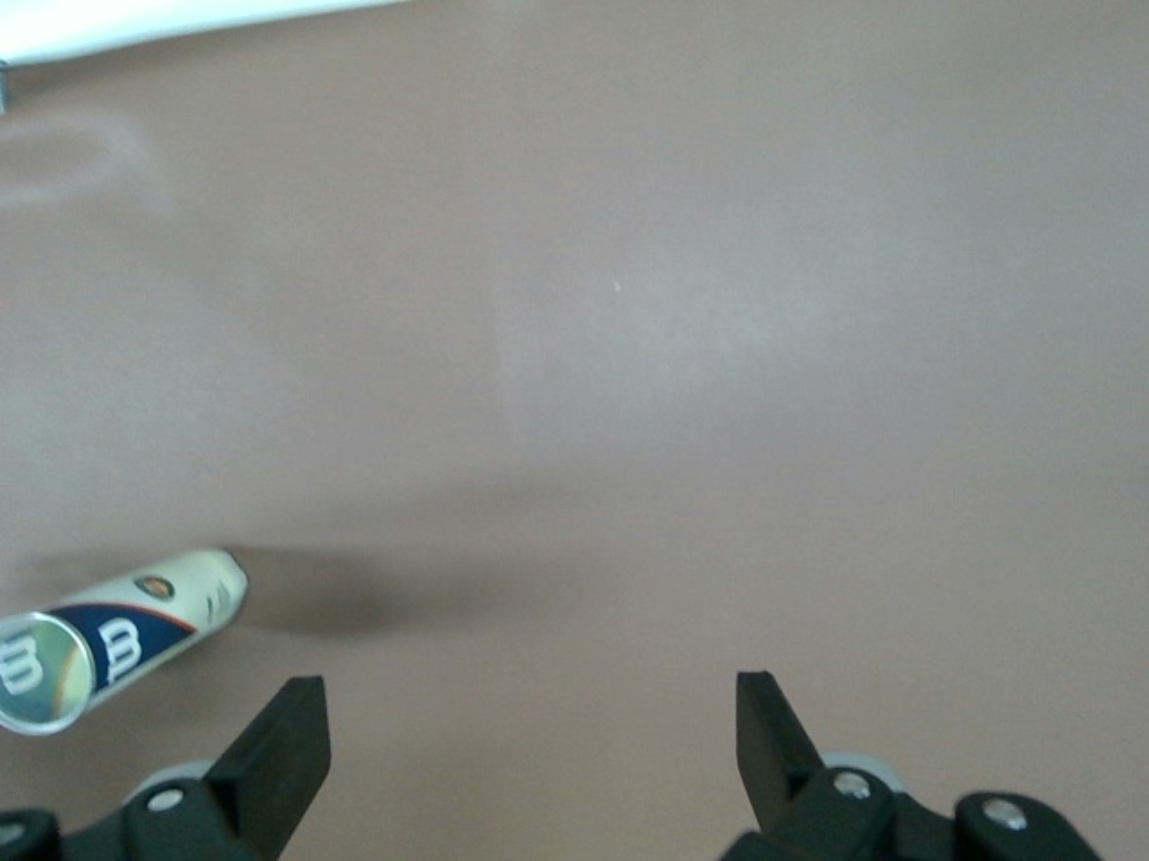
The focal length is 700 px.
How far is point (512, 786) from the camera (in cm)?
63.6
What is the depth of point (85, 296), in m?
0.615
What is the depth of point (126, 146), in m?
0.607
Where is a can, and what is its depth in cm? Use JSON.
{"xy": [74, 653], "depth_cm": 44.4}
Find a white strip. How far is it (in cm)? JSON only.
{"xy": [42, 31], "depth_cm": 58.0}
